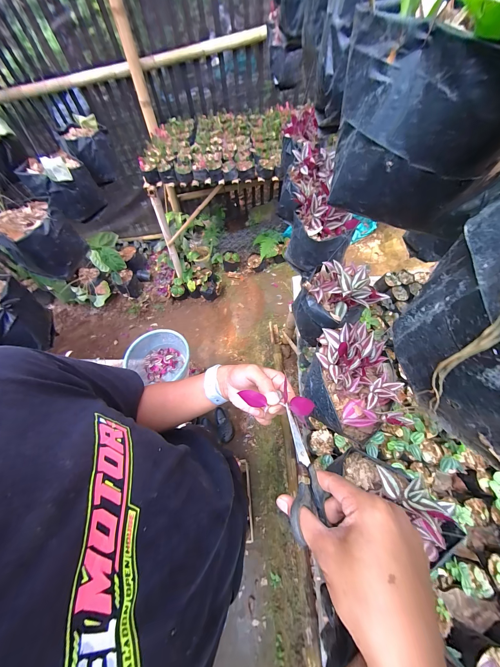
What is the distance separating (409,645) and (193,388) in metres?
0.343

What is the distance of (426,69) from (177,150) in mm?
1826

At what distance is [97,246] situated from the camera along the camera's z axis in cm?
218.5

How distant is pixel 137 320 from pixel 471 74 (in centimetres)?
247.1

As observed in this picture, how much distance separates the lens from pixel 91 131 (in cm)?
72.0

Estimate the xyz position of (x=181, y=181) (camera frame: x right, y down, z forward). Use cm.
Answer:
(-44.7, -99.0, 151.3)

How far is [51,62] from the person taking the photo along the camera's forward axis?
1511mm

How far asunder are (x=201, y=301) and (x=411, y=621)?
2341 millimetres

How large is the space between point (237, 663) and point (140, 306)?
8.205 ft

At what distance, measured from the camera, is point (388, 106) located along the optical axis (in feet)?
0.533

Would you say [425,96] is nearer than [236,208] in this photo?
Yes

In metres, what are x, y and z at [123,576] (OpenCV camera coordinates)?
(-0.098, 0.188, 0.180)

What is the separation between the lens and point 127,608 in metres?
0.173

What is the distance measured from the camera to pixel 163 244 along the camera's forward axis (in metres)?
2.256

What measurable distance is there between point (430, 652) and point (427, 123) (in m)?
0.334

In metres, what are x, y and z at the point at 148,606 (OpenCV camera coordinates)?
(-0.080, 0.217, 0.184)

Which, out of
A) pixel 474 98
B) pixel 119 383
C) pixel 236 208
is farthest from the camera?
pixel 236 208

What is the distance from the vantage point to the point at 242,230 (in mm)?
2359

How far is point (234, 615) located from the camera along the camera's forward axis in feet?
4.380

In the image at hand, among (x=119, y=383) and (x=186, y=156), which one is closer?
(x=119, y=383)

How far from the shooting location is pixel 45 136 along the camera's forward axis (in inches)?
63.68

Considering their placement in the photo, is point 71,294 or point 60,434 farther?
point 71,294

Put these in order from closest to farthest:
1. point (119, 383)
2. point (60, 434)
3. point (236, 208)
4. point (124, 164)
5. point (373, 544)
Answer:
point (373, 544) < point (60, 434) < point (119, 383) < point (124, 164) < point (236, 208)
